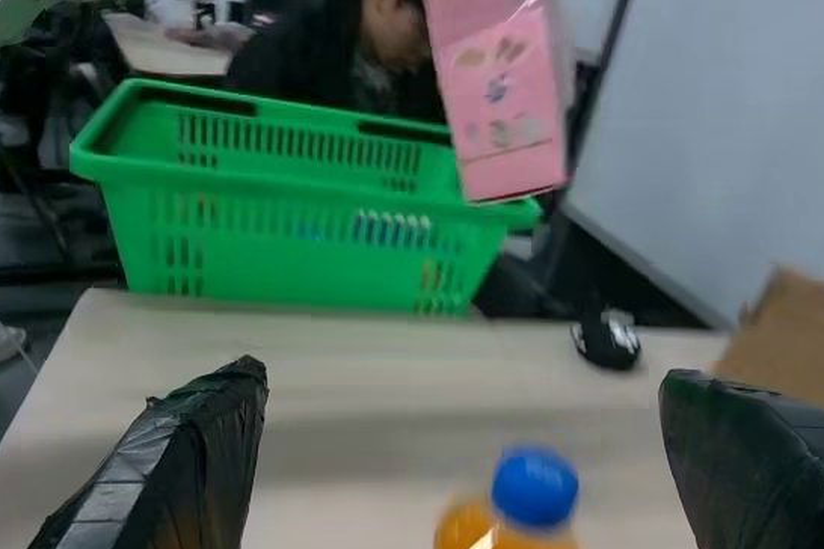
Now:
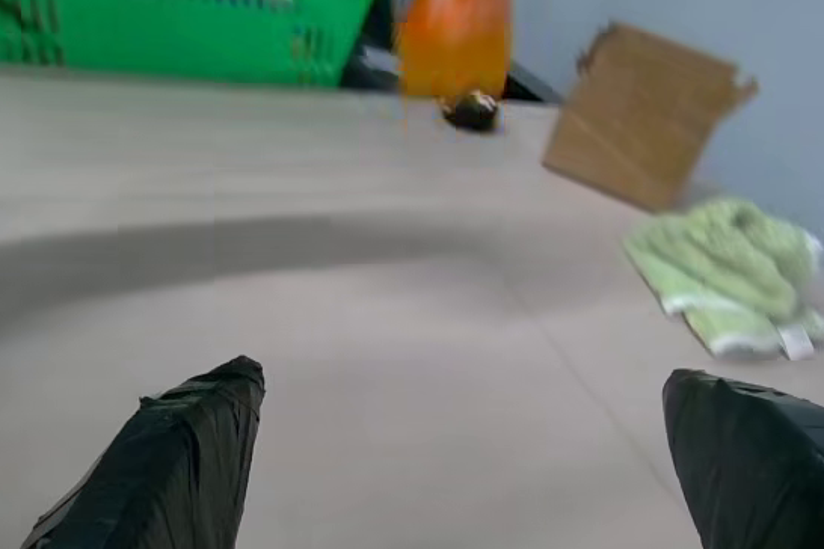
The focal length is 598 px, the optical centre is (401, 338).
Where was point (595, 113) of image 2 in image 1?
[763, 373]
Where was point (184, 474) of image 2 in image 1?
on the gripper
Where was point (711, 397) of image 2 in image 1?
on the gripper
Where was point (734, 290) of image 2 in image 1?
out of view
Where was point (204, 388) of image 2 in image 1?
on the gripper
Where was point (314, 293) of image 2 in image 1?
out of view
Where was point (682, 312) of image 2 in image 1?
out of view
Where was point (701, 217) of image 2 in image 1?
out of view
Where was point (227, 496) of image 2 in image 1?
on the gripper
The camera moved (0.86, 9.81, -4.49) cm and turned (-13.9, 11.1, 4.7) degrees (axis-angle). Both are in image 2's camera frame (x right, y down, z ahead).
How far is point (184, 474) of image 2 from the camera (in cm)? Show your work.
In image 1: it moves with the camera, so can't triangulate
Estimated depth ≈ 6.8 cm
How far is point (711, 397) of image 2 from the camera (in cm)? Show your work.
In image 1: it moves with the camera, so can't triangulate
Estimated depth ≈ 8.8 cm
